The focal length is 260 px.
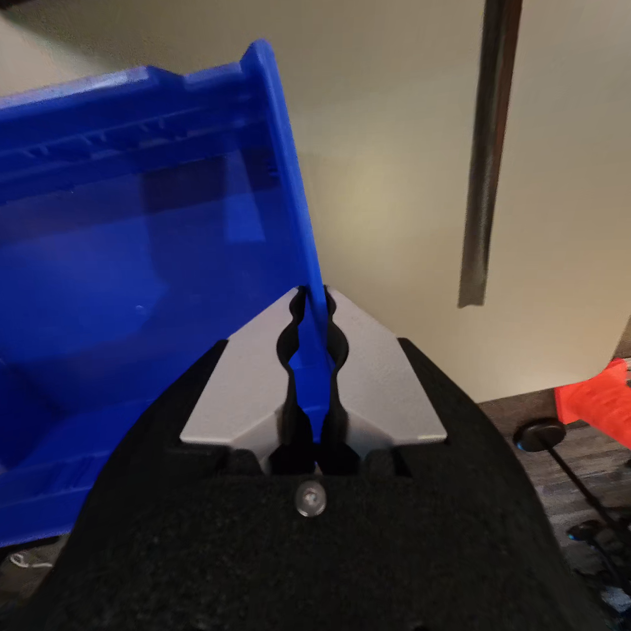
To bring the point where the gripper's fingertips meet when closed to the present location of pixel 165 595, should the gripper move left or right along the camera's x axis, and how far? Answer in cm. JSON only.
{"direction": "left", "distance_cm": 2.1}

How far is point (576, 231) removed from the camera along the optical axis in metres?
0.220

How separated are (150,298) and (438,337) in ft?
0.849

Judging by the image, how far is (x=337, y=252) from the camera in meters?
0.211

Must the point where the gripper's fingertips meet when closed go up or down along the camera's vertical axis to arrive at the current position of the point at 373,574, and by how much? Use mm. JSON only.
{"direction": "down", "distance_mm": 55}

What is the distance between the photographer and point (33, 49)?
14.3 cm

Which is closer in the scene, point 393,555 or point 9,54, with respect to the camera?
point 393,555

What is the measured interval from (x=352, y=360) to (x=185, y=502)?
0.180 ft

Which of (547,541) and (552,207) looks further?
(552,207)

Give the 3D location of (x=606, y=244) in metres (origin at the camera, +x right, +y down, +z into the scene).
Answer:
(0.250, -0.061, 0.228)

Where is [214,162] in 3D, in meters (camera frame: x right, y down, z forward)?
(-0.066, -0.099, 0.171)

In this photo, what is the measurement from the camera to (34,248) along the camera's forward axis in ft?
0.613

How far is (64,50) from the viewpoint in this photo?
14.5 cm

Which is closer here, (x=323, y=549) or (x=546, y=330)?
(x=323, y=549)

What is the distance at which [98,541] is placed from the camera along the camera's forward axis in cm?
4.7

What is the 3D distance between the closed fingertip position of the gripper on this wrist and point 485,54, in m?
0.179

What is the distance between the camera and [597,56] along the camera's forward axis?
0.167 meters

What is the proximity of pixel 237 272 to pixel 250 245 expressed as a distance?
0.024 meters

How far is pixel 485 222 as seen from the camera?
0.690 feet

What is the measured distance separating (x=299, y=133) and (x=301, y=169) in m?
0.020

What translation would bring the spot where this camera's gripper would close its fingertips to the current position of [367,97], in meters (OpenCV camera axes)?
(0.034, -0.122, 0.014)

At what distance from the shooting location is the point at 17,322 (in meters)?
0.211

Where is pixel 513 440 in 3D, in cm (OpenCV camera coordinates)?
(104.5, 66.2, 139.7)

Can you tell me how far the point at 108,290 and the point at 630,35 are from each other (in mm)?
389

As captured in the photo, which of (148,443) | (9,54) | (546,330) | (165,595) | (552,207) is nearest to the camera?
(165,595)

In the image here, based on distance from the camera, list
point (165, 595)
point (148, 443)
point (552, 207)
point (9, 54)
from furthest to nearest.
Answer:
point (552, 207) > point (9, 54) > point (148, 443) > point (165, 595)

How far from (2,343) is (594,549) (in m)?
3.786
